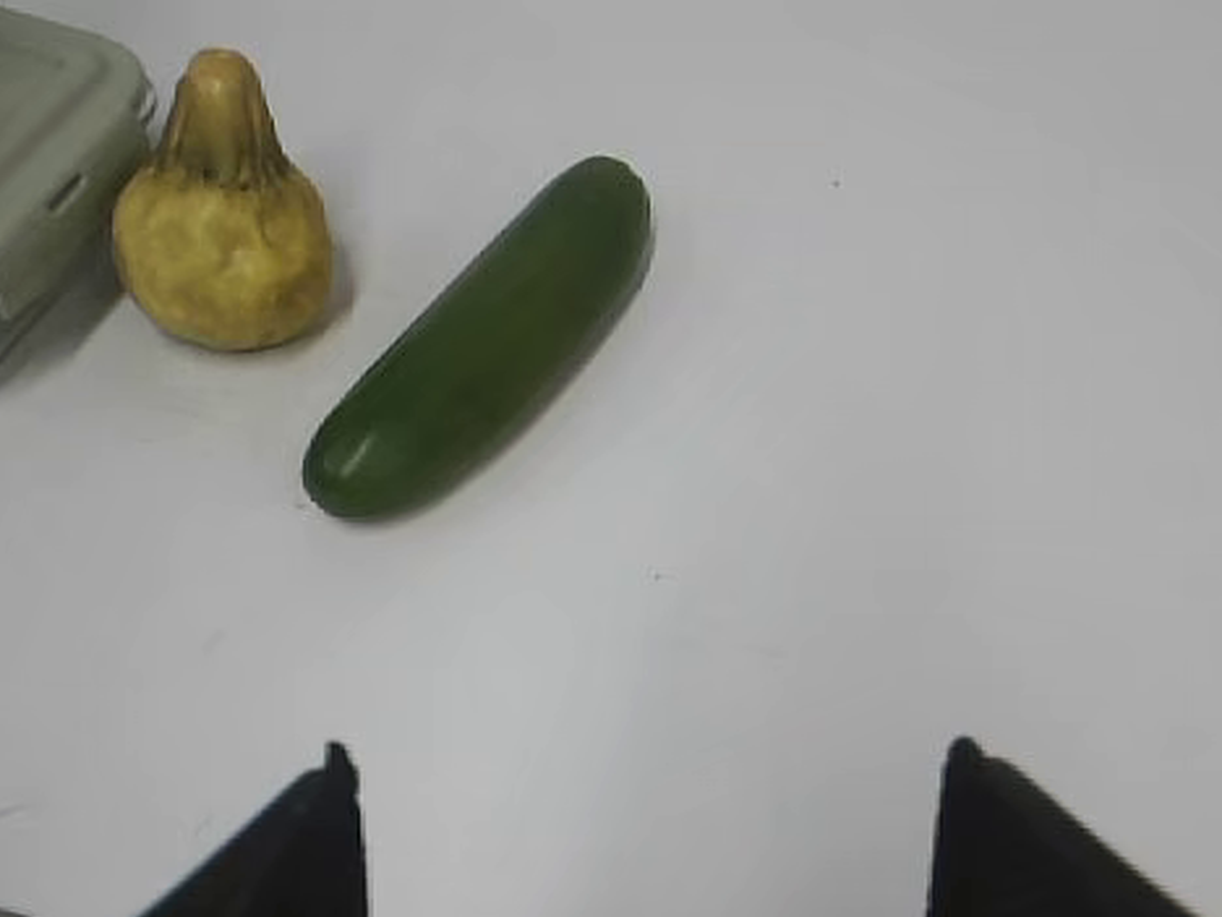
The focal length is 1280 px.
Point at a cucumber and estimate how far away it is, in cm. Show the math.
Position in the image: (479, 333)
Endpoints: (435, 298), (545, 405)
Apparent span = √((545 − 435)² + (405 − 298)²) = 153 px
Physical span ≈ 4.9 cm
Distance = focal length × physical span / apparent span = 1280 × 4.9 / 153 = 41.0 cm
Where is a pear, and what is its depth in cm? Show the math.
Position in the image: (223, 210)
Endpoints: (115, 264), (298, 169)
Apparent span = √((298 − 115)² + (264 − 169)²) = 206 px
Physical span ≈ 6.5 cm
Distance = focal length × physical span / apparent span = 1280 × 6.5 / 206 = 40.4 cm
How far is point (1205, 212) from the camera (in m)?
0.54
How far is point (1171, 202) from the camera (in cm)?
53.9
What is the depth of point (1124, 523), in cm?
44.0
